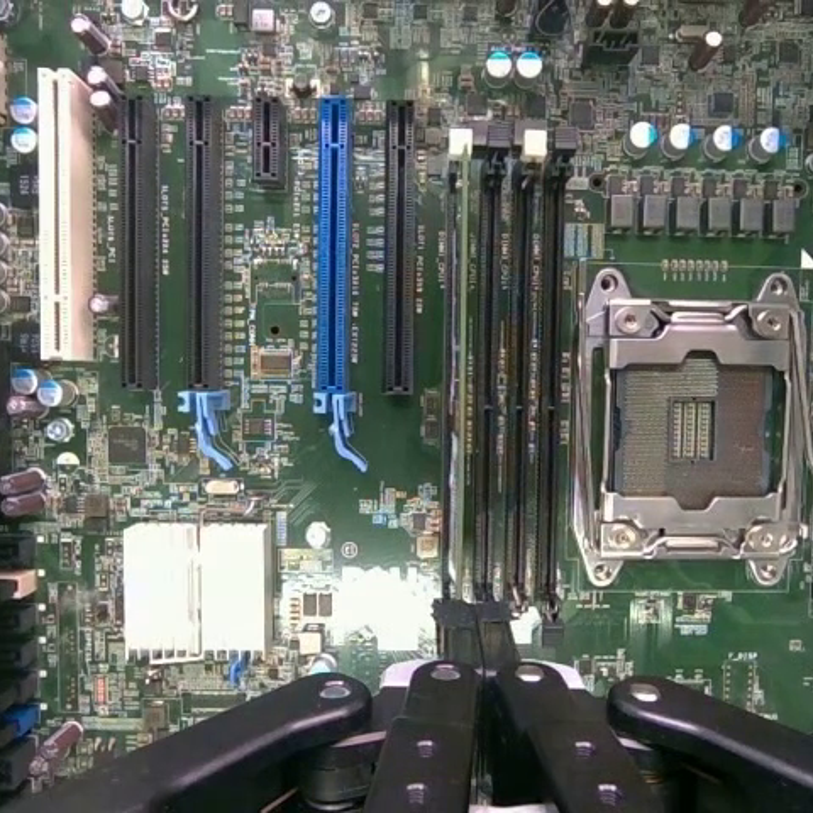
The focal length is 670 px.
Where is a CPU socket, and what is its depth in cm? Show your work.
Pixel: (702, 431)
Endpoints: (696, 302), (696, 558)
Size in pixels = 558 - 302 = 256 px
Physical size ≈ 8.3 cm
Distance from the camera = focal length × physical size / size in pixels = 670 × 8.3 / 256 = 21.7 cm
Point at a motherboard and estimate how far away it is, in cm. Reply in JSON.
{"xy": [542, 309], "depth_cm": 21.5}
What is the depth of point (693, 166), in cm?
21.6
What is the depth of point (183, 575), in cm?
20.7
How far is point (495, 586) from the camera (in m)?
0.219
